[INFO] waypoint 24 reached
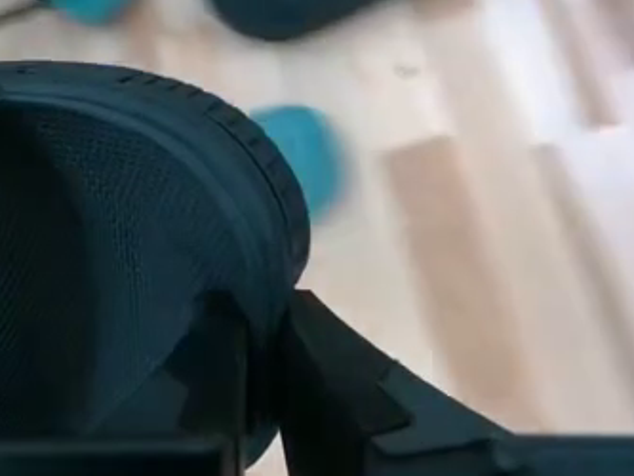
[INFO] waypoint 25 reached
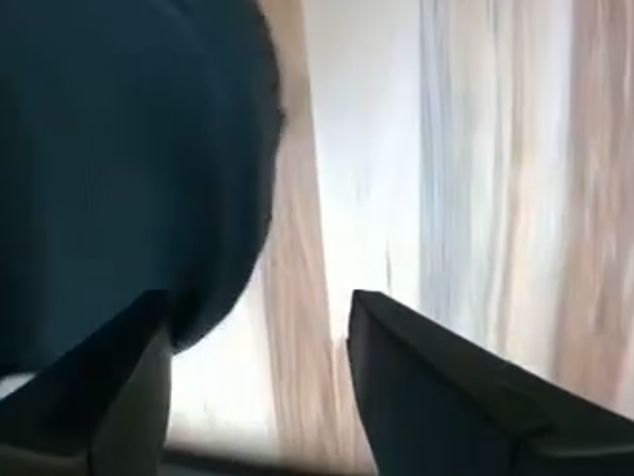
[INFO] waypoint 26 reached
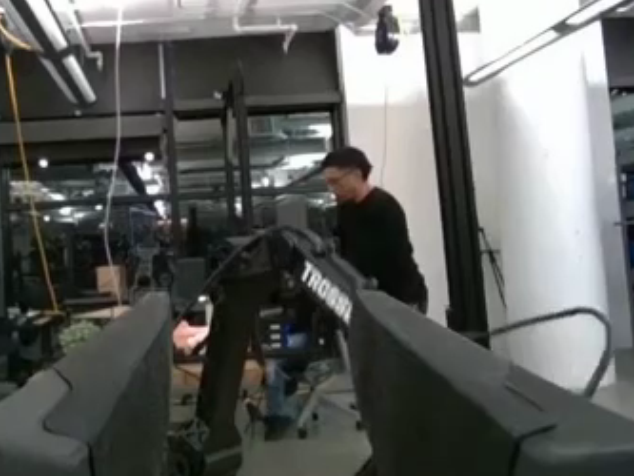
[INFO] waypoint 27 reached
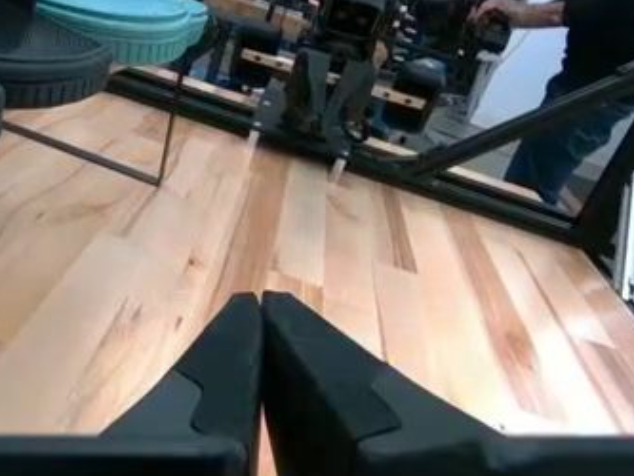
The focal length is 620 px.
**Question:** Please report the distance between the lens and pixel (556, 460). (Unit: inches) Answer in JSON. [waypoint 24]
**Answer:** {"answer_in": 1.5}

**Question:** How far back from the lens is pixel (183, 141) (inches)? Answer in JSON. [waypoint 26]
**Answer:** {"answer_in": 203.3}

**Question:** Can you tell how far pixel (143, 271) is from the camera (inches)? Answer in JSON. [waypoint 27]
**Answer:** {"answer_in": 16.6}

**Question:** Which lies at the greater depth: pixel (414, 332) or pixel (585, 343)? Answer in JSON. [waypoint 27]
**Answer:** {"answer": "pixel (585, 343)"}

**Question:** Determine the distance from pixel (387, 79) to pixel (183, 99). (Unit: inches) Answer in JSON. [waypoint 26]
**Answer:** {"answer_in": 68.7}

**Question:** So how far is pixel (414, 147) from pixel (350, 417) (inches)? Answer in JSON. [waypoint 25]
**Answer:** {"answer_in": 6.7}

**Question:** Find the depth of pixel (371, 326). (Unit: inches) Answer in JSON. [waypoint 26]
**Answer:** {"answer_in": 3.7}

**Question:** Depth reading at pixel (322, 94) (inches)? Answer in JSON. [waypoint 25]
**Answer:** {"answer_in": 10.3}

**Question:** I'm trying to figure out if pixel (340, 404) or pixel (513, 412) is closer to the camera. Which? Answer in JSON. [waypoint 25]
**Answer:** {"answer": "pixel (513, 412)"}

